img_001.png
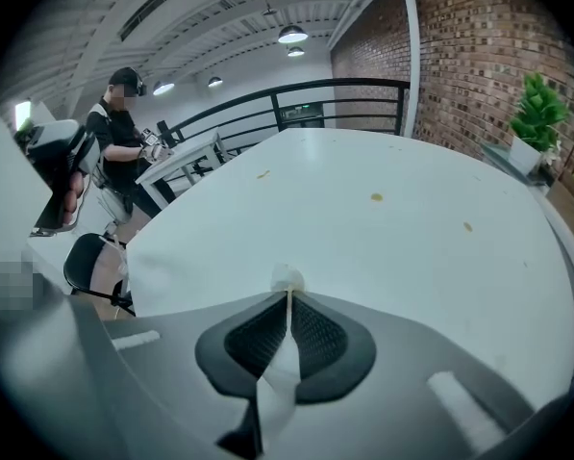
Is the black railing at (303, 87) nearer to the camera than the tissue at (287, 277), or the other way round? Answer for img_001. The tissue.
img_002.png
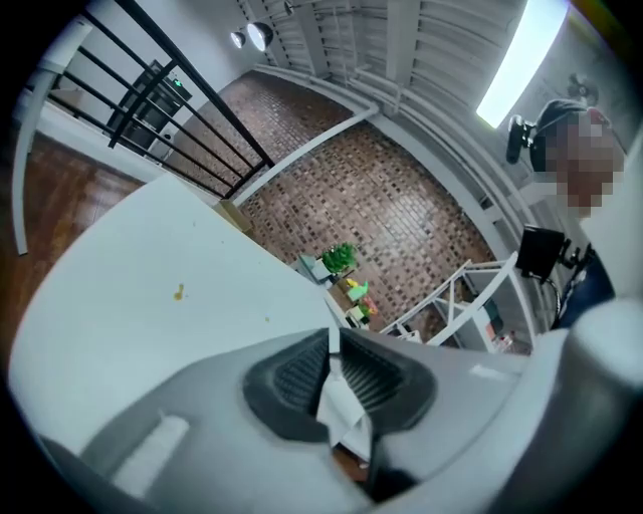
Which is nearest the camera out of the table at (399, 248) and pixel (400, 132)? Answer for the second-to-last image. That's the table at (399, 248).
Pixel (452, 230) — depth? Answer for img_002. That's 1277 millimetres.
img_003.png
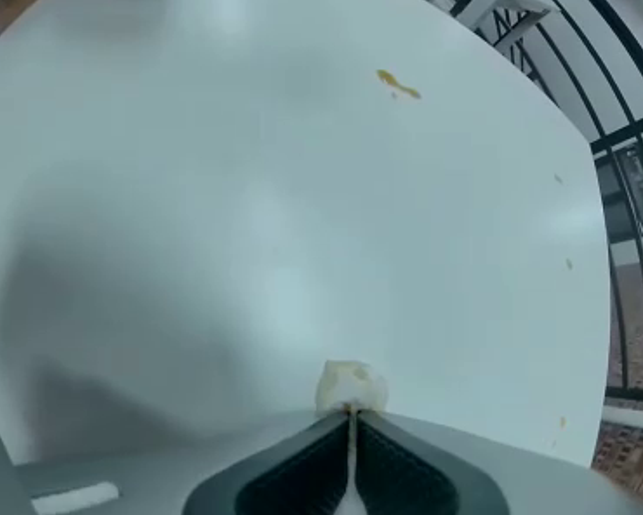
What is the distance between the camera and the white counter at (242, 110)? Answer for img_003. Roughly 119 millimetres from the viewpoint.
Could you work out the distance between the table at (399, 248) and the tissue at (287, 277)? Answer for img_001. That's roughly 107 millimetres.
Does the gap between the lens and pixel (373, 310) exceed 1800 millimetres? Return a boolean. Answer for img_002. false
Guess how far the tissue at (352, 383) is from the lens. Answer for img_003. The camera is 114 millimetres from the tissue at (352, 383).
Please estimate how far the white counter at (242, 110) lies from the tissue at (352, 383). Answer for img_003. roughly 141 millimetres
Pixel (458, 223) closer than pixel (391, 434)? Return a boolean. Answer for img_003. false
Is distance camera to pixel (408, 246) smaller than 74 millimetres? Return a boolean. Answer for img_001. false
